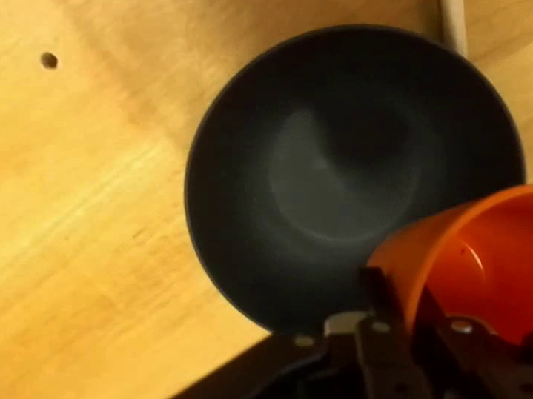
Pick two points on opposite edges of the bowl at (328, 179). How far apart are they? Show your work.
True size: about 16.5 cm
Edge pixels: (202, 264), (466, 61)
Apparent size = sqrt((466 - 202)^2 + (264 - 61)^2) = 333 px
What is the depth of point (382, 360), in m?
0.109
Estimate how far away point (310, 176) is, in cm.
33.2
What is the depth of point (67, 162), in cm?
33.5
